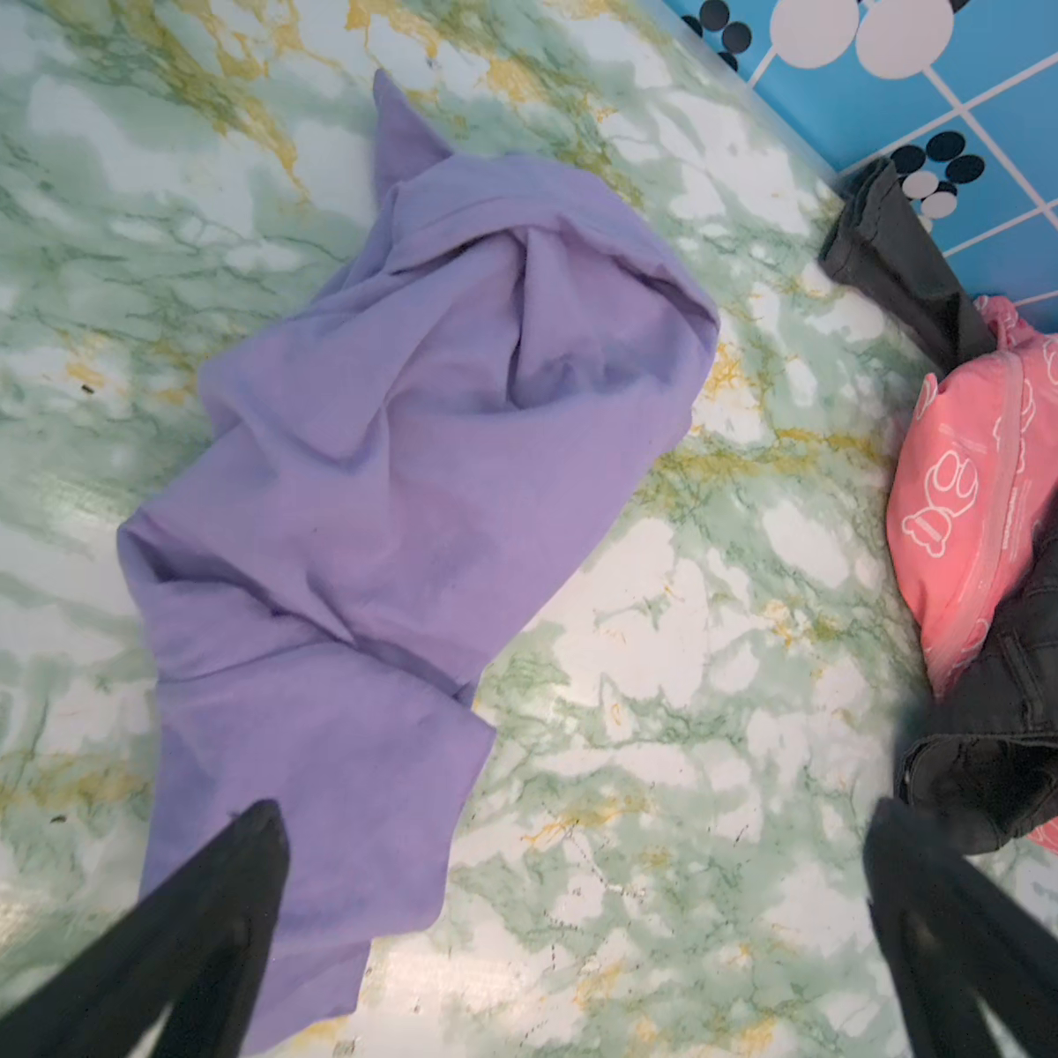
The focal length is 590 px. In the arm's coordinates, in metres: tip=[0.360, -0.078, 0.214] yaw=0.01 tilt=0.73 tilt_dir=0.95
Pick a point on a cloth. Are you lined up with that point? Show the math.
Cloth: at (444, 424)
Going straight down, the gripper lands at: (373, 667)
Gap right in the picture ~ 0.021 m
Gap up in the picture ~ 0.091 m
Picture right, in the arm's axes = (cos(yaw), sin(yaw)) = (cos(0.01), sin(0.01)) = (1.000, 0.010)
Picture up, in the arm's axes = (-sin(yaw), cos(yaw)) = (-0.010, 1.000)
Move = gap right * picture right + gap up * picture up = 0.021 * (1.000, 0.010) + 0.091 * (-0.010, 1.000) = (0.020, 0.091) m
New position = tip + move = (0.360, -0.078) + (0.020, 0.091) = (0.380, 0.013) m
Length of the move = sqrt(0.020**2 + 0.091**2) = 0.093 m
Lined up (within 0.02 m)? 0.093 >= 0.02, so no
